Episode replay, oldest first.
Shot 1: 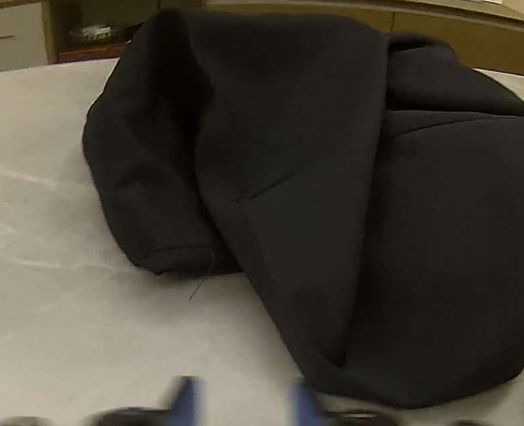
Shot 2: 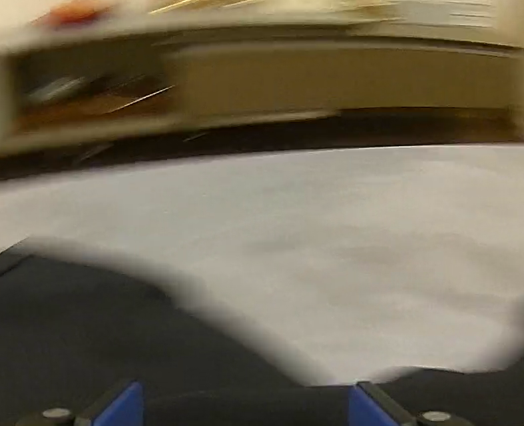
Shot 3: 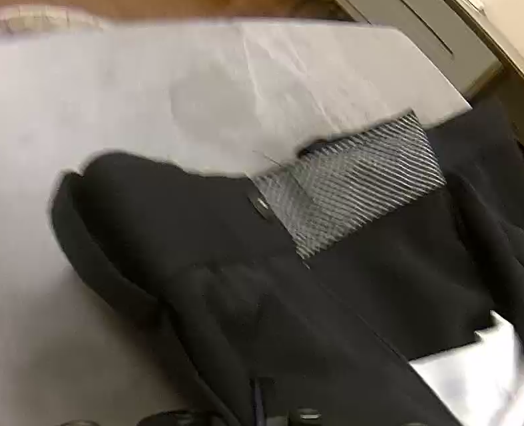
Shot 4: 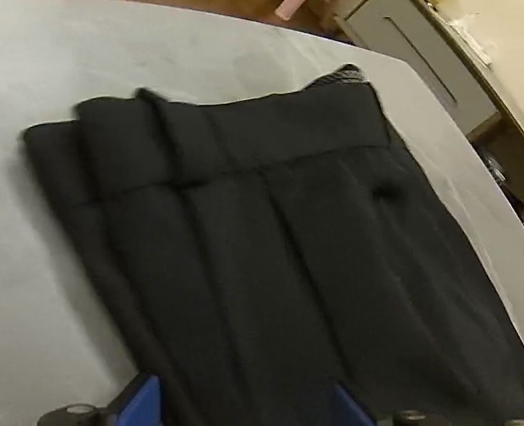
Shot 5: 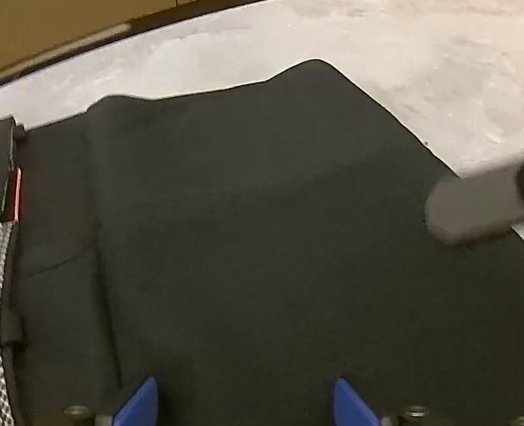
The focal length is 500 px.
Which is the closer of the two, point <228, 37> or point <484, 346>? point <484, 346>
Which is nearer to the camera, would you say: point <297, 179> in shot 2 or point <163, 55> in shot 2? point <297, 179> in shot 2
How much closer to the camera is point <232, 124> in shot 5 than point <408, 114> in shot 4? 292 millimetres
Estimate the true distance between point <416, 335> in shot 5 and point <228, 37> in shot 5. 334 millimetres
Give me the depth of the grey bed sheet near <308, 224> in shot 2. 403 millimetres
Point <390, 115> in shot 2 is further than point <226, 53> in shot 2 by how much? 420 millimetres
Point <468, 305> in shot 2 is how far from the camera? 324 millimetres
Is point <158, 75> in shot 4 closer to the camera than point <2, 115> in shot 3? nope
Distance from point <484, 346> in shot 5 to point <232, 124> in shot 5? 179 millimetres
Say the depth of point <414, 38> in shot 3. 1556 millimetres
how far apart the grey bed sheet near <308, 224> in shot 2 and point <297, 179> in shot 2 73 millimetres
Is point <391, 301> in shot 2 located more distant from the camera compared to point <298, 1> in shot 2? nope
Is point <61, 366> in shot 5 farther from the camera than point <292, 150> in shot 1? nope
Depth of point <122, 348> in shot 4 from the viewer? 180 millimetres
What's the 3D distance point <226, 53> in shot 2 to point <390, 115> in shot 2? 713 millimetres
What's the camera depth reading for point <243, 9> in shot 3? 1520 millimetres
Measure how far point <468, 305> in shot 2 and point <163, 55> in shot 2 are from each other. 1203 millimetres
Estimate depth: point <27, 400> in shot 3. 121 millimetres
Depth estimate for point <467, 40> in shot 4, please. 1822 millimetres
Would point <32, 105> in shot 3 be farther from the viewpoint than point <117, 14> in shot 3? nope
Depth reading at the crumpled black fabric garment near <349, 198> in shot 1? 237 millimetres
